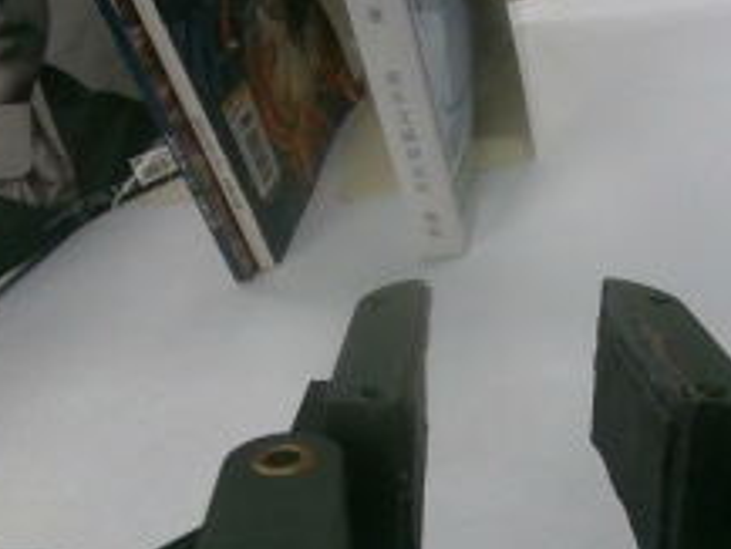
**Question:** Camera distance of the cream bookend at (x=510, y=89) in m? Roughly is fine. Leave out the unit.
**Answer:** 0.28

**Question:** Estimate depth: the spot at pixel (x=574, y=271). (in m) Roughly is fine. Leave out the unit.
**Answer:** 0.23

**Question:** The spot at pixel (x=321, y=31) is further than the spot at pixel (x=133, y=402) by how much in m? Roughly is fine. Leave out the unit.
**Answer:** 0.08

**Question:** How far does the camera sit from the books at (x=291, y=58) in m? Roughly is fine. Leave out the unit.
**Answer:** 0.31

